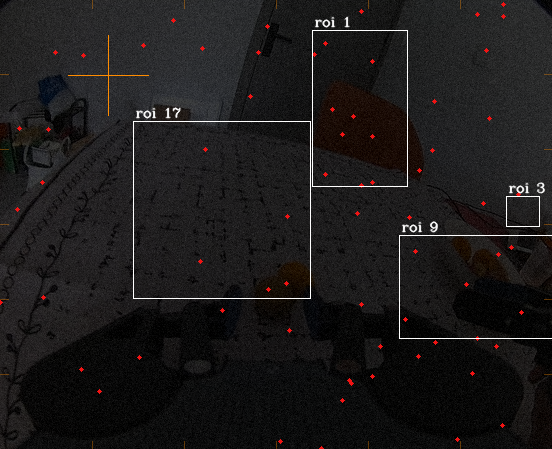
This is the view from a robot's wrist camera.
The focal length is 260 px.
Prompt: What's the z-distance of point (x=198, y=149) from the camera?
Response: 335 mm

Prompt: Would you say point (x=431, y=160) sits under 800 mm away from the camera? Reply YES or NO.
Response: NO

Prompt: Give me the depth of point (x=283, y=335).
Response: 159 mm

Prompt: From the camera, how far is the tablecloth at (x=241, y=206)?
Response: 252 mm

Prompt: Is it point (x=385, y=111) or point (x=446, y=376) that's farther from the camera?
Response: point (x=385, y=111)

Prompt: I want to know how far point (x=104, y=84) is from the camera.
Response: 1185 mm

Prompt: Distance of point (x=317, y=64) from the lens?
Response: 1392 mm

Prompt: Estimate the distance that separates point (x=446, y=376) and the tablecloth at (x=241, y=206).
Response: 227 mm

